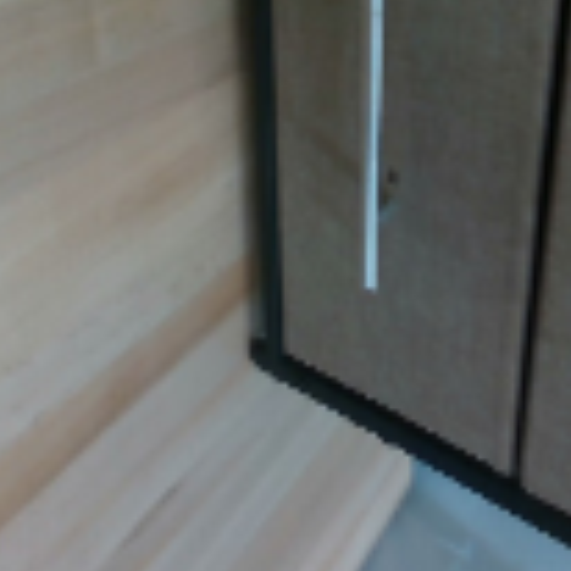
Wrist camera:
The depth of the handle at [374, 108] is four hundred forty-seven millimetres.
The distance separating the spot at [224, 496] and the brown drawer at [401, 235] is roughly two hundred fifty-two millimetres.
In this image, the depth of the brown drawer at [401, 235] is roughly four hundred sixty-nine millimetres.
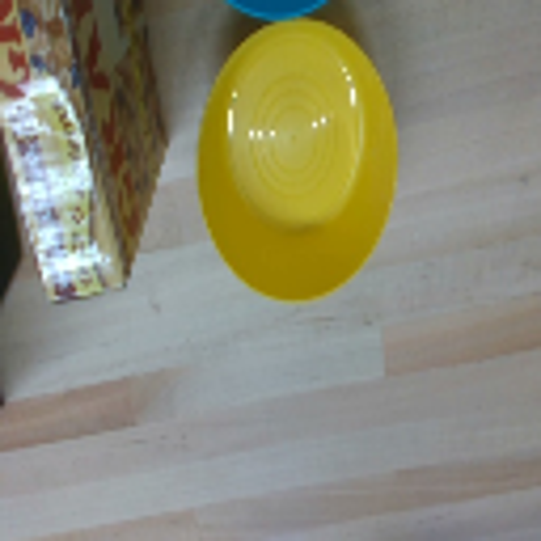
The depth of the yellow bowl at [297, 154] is three hundred thirty millimetres.
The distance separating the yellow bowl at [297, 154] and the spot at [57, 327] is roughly one hundred ninety-nine millimetres.
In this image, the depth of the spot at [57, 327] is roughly three hundred eighty-one millimetres.
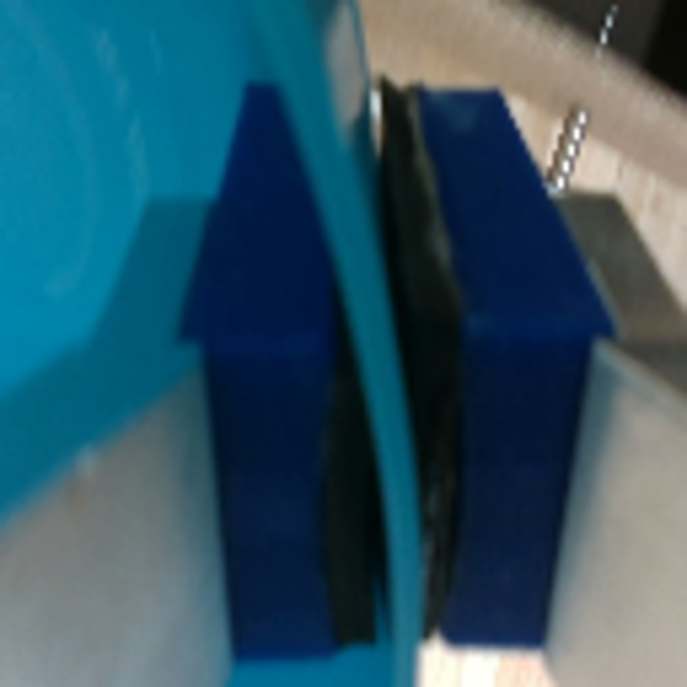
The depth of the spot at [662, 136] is six hundred twenty-eight millimetres.
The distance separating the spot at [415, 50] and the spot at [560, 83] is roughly one hundred thirty-six millimetres.
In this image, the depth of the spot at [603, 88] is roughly six hundred nineteen millimetres.
